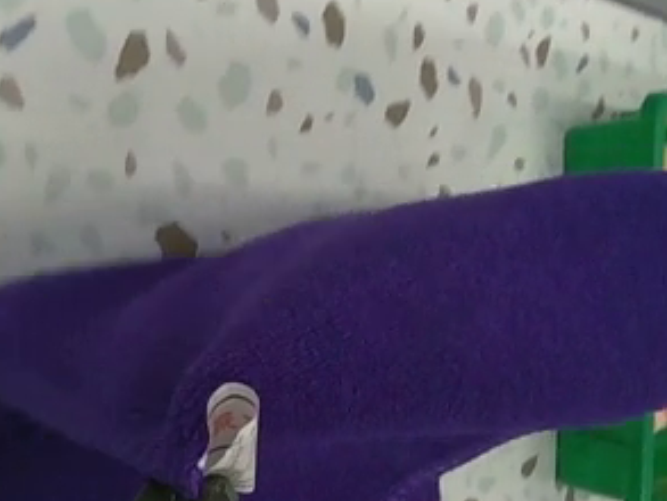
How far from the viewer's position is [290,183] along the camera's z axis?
1.259 ft

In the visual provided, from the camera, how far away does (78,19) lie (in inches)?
12.09

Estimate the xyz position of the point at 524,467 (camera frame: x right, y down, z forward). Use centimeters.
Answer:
(11.3, 13.0, 53.2)

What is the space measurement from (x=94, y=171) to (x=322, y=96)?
0.405ft

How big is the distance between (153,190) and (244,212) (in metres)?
0.046

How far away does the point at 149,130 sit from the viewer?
33.0 centimetres

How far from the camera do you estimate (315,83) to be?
1.294ft

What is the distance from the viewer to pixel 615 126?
20.72 inches

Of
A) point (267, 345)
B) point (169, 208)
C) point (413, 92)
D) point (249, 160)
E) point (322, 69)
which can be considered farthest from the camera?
point (413, 92)

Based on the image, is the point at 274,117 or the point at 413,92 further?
the point at 413,92

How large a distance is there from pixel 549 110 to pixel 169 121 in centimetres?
27.9

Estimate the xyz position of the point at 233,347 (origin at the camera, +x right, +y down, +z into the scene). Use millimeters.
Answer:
(-18, 17, 154)

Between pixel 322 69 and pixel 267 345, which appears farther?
pixel 322 69

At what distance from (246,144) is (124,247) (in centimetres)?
7.4

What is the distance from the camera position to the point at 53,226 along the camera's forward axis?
299 millimetres

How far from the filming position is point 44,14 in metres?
0.297

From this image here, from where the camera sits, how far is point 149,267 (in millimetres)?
315

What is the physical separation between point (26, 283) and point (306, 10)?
179 millimetres

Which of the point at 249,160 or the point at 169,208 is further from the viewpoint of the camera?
the point at 249,160

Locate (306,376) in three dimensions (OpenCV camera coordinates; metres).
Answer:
(-0.005, 0.024, 0.164)

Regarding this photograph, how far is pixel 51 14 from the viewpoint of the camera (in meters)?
0.299

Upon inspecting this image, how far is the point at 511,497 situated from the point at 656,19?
1.127 feet

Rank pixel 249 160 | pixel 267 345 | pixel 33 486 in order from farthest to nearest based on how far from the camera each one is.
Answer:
1. pixel 249 160
2. pixel 33 486
3. pixel 267 345
